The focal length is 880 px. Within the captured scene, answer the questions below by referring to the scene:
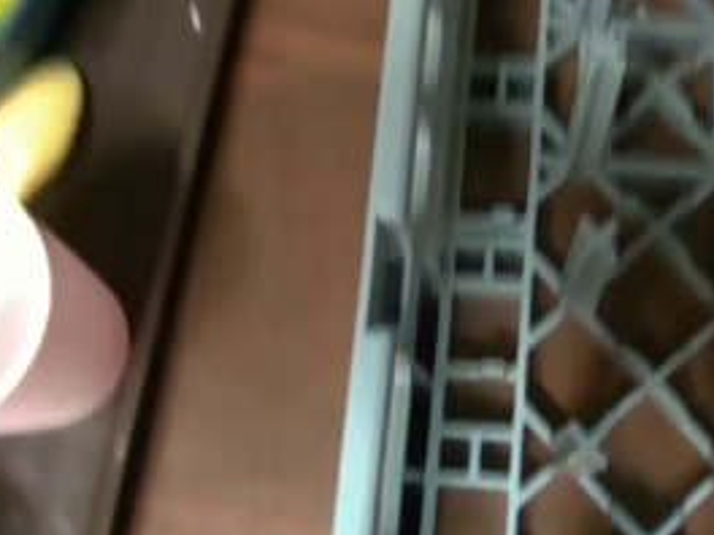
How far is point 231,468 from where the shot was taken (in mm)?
315

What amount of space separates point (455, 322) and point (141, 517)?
0.129m

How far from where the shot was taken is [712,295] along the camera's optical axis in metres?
0.285

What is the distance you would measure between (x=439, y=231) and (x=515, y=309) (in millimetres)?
51

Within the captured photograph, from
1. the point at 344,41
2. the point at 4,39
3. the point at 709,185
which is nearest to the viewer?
the point at 709,185

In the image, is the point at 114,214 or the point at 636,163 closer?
the point at 636,163

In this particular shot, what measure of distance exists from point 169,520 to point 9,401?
0.292 feet

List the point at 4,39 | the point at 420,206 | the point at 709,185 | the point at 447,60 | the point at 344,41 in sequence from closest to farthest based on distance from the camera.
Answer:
the point at 420,206 → the point at 447,60 → the point at 709,185 → the point at 4,39 → the point at 344,41

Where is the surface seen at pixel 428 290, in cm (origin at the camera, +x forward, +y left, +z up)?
(26.9, -2.3, -0.7)

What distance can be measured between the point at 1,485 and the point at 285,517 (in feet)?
0.332

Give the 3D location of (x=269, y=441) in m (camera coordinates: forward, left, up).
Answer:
(0.315, 0.030, -0.062)

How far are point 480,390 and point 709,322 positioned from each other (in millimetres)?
84

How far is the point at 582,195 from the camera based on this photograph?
310 mm

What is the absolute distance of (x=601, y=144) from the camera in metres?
0.281

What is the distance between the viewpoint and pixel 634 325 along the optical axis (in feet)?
0.980

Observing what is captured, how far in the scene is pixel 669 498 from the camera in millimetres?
285

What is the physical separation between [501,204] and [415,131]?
8.8 centimetres

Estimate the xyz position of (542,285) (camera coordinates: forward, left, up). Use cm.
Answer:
(30.1, -6.5, -0.6)

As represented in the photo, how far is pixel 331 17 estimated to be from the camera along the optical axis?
1.158 ft

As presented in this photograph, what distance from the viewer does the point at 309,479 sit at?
30.9 centimetres

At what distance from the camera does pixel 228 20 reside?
1.168 ft

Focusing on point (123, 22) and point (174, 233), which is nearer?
point (174, 233)
